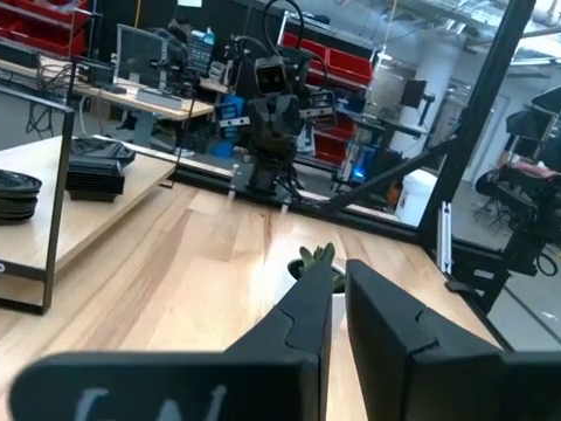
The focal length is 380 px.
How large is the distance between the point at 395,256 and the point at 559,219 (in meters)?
0.366

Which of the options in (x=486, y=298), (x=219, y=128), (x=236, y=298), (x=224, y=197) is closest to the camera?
(x=236, y=298)

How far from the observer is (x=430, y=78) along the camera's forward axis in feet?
13.842

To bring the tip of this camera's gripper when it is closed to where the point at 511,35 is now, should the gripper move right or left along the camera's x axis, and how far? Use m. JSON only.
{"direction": "right", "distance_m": 0.409}

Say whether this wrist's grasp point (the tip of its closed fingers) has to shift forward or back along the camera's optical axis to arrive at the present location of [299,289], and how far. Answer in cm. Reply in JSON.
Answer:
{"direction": "back", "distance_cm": 2.4}

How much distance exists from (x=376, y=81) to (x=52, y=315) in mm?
4285

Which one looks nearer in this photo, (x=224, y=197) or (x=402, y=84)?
(x=224, y=197)

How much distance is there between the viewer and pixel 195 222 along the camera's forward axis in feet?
1.959

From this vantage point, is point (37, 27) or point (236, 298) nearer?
point (236, 298)

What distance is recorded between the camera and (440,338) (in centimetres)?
6.1

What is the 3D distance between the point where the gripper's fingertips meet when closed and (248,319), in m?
0.316

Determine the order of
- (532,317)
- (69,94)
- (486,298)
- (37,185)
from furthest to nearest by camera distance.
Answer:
1. (532,317)
2. (69,94)
3. (486,298)
4. (37,185)

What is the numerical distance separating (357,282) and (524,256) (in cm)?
89.8

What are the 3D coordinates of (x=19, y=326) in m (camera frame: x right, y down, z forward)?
(-0.211, 0.095, 0.318)

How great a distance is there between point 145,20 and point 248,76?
357.7 centimetres

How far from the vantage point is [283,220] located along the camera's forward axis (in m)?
0.711

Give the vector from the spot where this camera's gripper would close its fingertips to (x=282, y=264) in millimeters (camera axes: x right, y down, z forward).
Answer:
(-14, 58, 434)

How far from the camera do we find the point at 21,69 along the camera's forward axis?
6.298ft

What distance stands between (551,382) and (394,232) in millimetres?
789

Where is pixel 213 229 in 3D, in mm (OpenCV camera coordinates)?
(-102, 30, 591)

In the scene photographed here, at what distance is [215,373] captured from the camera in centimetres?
3.5

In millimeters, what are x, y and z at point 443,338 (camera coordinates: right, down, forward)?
(27, 21, 61)

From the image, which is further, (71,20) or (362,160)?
(362,160)

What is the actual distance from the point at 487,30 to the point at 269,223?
15.331 ft

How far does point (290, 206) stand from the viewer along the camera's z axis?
2.495 feet

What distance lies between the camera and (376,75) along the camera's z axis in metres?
4.129

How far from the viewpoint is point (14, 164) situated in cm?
50.1
